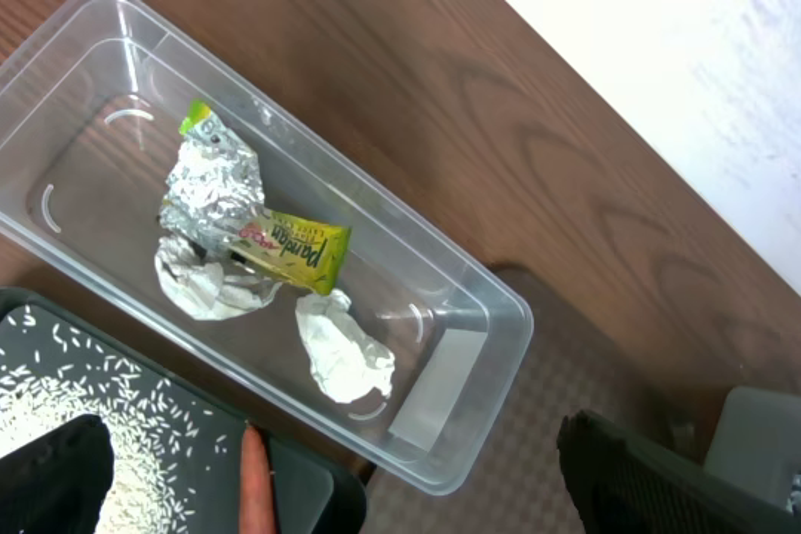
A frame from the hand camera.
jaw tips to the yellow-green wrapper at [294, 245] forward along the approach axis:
23 cm.
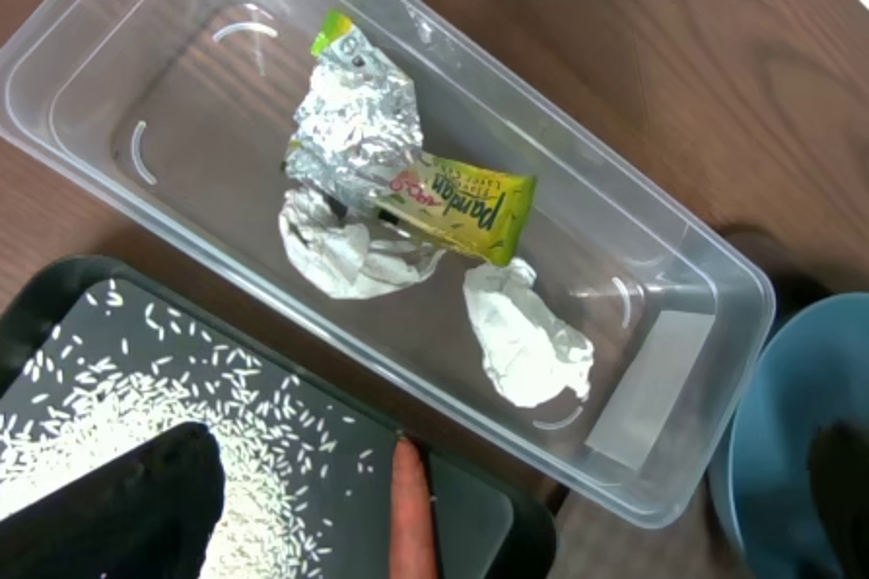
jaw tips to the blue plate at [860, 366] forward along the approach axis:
28 cm.
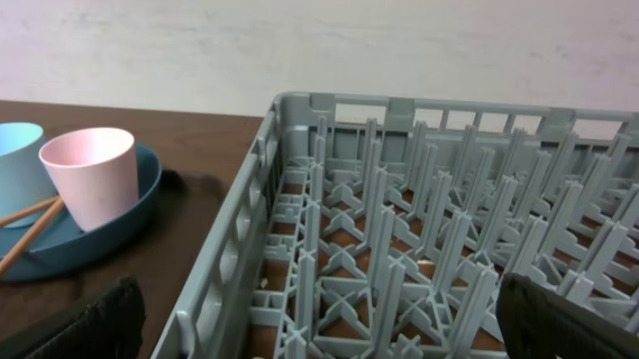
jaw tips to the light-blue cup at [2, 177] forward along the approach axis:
21 cm.
